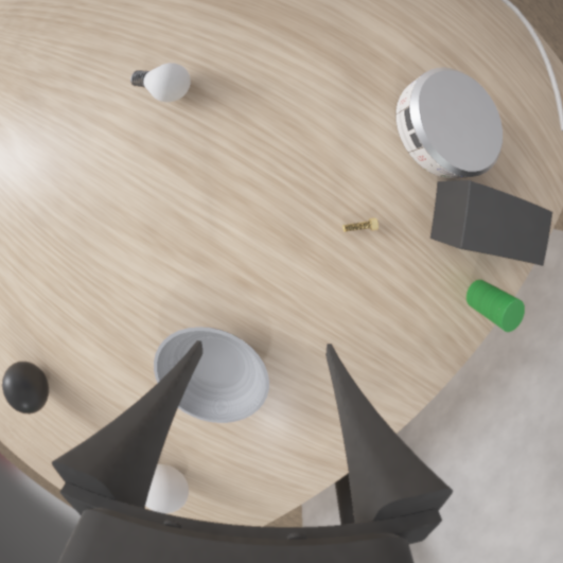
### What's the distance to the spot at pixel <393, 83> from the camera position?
17.0 cm.

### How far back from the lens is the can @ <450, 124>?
14.7 cm.

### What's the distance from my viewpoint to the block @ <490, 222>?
15.5 cm.

